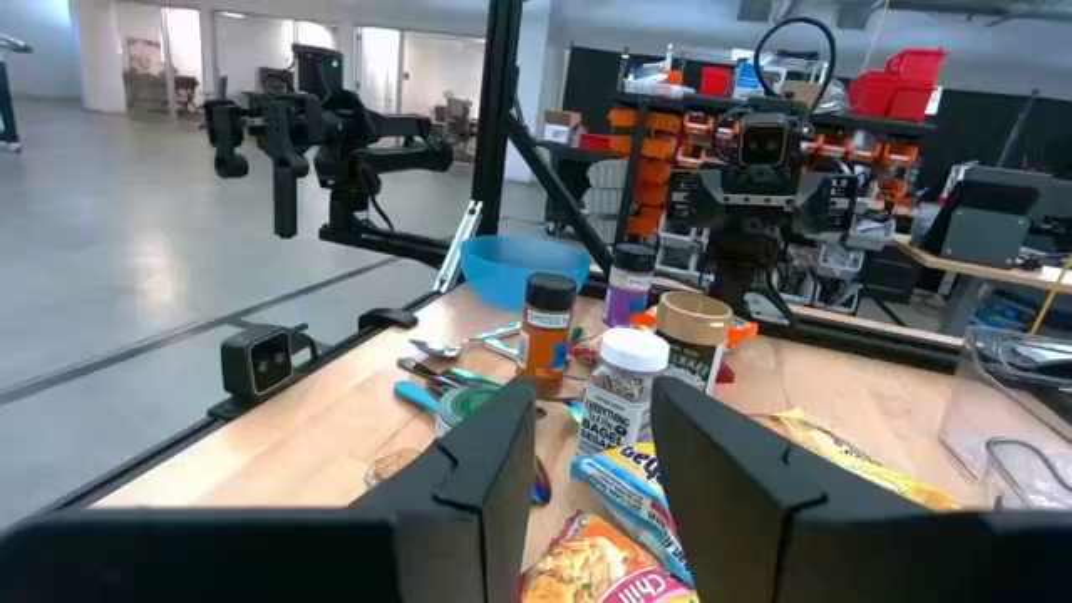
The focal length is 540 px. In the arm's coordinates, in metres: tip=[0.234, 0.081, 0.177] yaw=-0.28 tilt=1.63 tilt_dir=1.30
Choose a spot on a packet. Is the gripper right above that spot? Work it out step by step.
Packet: pixel (612, 561)
Where the gripper would land: below the picture
Gap right in the picture ≈ 0.043 m
Gap up in the picture ≈ 0.121 m
Picture right, in the arm's axes = (cos(yaw), sin(yaw)) = (cos(-0.28), sin(-0.28)) = (0.961, -0.276)
Picture up, in the arm's axes = (-sin(yaw), cos(yaw)) = (0.276, 0.961)
Move = gap right * picture right + gap up * picture up = 0.043 * (0.961, -0.276) + 0.121 * (0.276, 0.961) = (0.075, 0.104) m
Target = tip + move = (0.234, 0.081) + (0.075, 0.104) = (0.309, 0.185) m
Length of the move = sqrt(0.075^2 + 0.104^2) = 0.128 m
Lined up (within 0.02 m)? 0.128 >= 0.02, so no
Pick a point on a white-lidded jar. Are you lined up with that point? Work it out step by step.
White-lidded jar: pixel (623, 394)
Where the gripper would land: below the picture
Gap right in the picture ≈ 0.056 m
Gap up in the picture ≈ 0.218 m
Picture right, in the arm's axes = (cos(yaw), sin(yaw)) = (cos(-0.28), sin(-0.28)) = (0.961, -0.276)
Picture up, in the arm's axes = (-sin(yaw), cos(yaw)) = (0.276, 0.961)
Move = gap right * picture right + gap up * picture up = 0.056 * (0.961, -0.276) + 0.218 * (0.276, 0.961) = (0.114, 0.194) m
Target = tip + move = (0.234, 0.081) + (0.114, 0.194) = (0.348, 0.275) m
Length of the move = sqrt(0.114^2 + 0.194^2) = 0.225 m
Lined up (within 0.02 m)? 0.225 >= 0.02, so no
